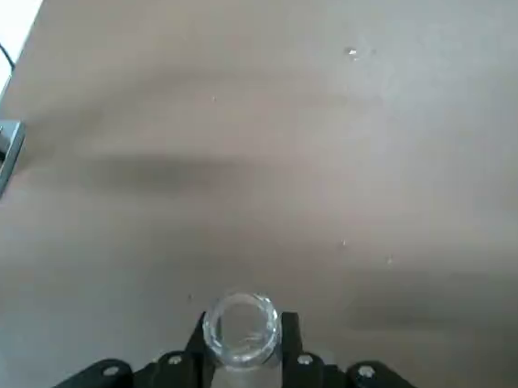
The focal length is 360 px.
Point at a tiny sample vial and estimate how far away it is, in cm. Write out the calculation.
Location: (242, 322)
Edge pixels: (203, 331), (280, 331)
Size in pixels = 280 - 203 = 77 px
Real size ≈ 2.8 cm
Depth = focal length × real size / size in pixels = 360 × 2.8 / 77 = 13.1 cm
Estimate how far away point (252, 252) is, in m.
0.281
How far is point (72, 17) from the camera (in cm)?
39.1
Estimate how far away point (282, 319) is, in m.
0.139
